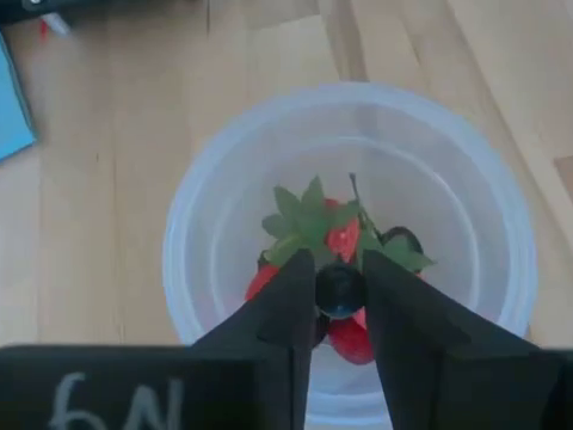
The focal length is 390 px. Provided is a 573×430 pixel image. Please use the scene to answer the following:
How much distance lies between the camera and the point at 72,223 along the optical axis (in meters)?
0.228

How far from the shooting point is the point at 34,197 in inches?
9.38

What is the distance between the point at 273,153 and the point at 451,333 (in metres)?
0.100

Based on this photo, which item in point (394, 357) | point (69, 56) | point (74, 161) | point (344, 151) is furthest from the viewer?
point (69, 56)

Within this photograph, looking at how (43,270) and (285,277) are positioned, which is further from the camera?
(43,270)

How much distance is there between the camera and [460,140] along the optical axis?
0.120 metres

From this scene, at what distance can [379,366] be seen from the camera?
90 millimetres

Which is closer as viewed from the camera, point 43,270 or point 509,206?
point 509,206

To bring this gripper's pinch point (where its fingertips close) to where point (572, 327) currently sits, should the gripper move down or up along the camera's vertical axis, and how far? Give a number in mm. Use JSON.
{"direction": "down", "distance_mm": 33}

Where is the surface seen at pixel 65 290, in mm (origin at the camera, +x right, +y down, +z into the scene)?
(-121, 41, 215)

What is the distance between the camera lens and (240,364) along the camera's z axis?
0.114ft

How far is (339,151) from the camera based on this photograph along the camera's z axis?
15.1cm

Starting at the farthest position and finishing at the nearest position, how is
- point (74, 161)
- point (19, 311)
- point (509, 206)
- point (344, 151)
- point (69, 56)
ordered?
point (69, 56) → point (74, 161) → point (19, 311) → point (344, 151) → point (509, 206)

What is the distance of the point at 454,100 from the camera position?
0.216 meters

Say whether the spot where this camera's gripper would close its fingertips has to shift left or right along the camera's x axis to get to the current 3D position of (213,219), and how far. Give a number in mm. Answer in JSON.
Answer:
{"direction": "left", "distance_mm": 41}

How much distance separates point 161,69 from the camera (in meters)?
0.256

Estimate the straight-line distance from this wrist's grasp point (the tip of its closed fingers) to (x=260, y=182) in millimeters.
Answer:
63

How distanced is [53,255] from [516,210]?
0.231m

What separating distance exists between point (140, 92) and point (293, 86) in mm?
100

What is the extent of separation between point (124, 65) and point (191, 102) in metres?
0.061

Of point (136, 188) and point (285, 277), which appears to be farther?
point (136, 188)

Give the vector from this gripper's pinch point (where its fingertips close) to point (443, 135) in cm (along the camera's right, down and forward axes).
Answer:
(3.7, -4.4, 1.4)

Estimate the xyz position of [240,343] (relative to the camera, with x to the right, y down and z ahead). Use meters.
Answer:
(-0.007, 0.020, 0.061)

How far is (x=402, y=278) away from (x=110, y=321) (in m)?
0.172

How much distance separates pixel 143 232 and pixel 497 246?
179 millimetres

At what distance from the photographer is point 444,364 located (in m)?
0.060

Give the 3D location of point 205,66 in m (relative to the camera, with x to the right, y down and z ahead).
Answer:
(-0.052, -0.096, 0.251)
